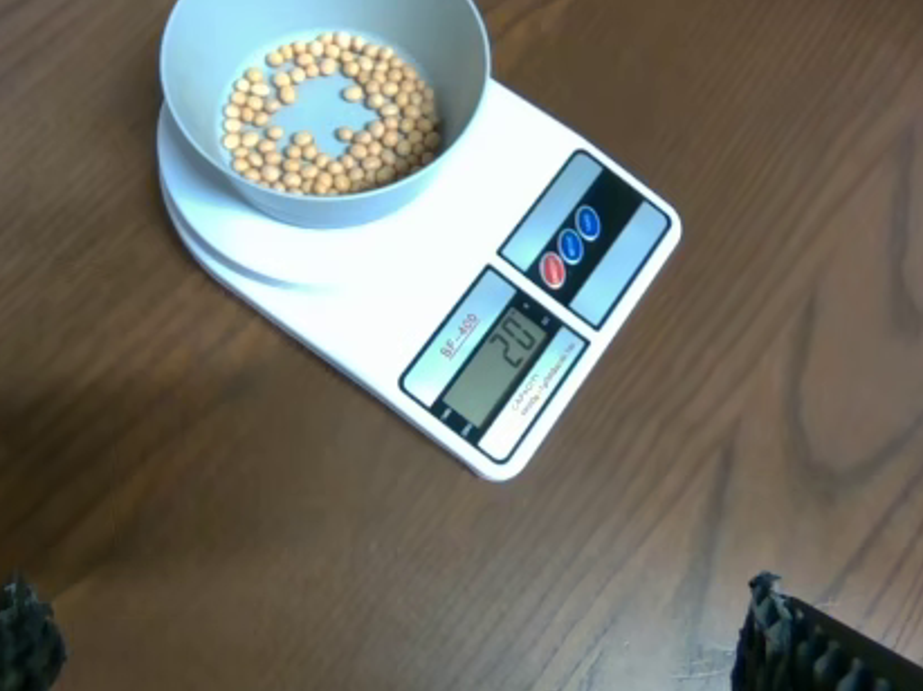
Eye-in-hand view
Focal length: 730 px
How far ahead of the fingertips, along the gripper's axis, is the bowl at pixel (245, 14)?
10.2 in
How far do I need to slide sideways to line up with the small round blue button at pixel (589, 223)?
right 3.3 in
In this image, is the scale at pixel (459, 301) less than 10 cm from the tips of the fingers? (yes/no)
no
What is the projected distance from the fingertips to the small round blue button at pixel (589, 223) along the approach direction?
9.9 in
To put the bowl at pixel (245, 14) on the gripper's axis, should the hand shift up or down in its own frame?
up
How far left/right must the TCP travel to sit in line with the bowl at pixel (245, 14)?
left 2.5 in
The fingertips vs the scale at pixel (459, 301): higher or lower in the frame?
lower
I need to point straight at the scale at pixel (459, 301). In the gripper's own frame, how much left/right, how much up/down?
right 1.0 in; down 1.4 in
